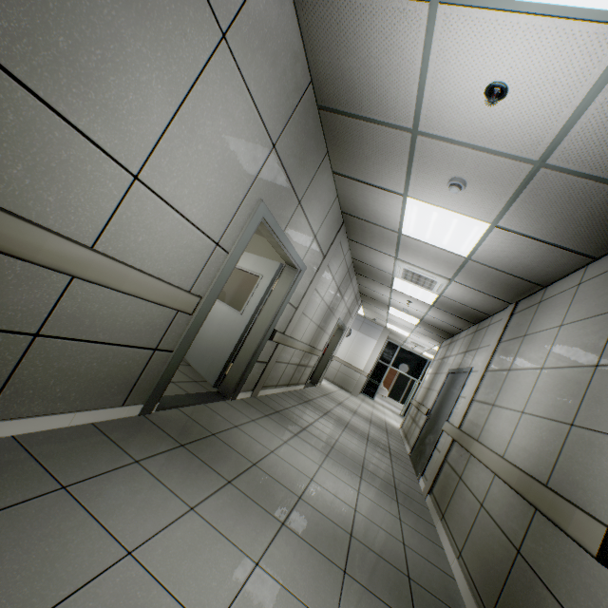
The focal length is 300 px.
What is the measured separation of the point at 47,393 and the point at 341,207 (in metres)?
4.13

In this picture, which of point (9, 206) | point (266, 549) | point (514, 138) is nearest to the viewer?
point (9, 206)

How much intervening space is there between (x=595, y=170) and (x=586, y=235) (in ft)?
2.76

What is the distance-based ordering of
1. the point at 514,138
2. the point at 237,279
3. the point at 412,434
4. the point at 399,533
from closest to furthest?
the point at 514,138, the point at 399,533, the point at 237,279, the point at 412,434

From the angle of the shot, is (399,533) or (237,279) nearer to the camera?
(399,533)

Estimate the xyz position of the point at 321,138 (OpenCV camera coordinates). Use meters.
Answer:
(0.19, -1.82, 3.34)

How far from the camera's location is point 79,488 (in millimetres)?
1605

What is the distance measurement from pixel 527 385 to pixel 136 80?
4.08 m

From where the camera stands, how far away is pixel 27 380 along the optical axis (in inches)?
65.9

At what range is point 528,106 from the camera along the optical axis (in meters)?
2.01

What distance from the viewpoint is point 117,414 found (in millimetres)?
2385

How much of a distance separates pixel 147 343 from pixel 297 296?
9.09 feet

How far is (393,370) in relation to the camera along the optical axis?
28.6 meters

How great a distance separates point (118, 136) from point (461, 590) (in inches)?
161

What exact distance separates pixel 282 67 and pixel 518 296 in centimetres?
438

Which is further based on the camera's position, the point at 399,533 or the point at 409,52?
the point at 399,533

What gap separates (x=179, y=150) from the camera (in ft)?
6.15

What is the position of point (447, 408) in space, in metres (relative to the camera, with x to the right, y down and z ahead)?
(2.67, 1.95, 5.63)

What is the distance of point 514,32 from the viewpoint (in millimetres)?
1687

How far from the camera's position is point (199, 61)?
1739 millimetres

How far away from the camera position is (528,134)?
2178 millimetres

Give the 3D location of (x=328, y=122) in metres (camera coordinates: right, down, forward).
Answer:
(0.25, -1.85, 3.09)

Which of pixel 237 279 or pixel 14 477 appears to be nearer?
pixel 14 477
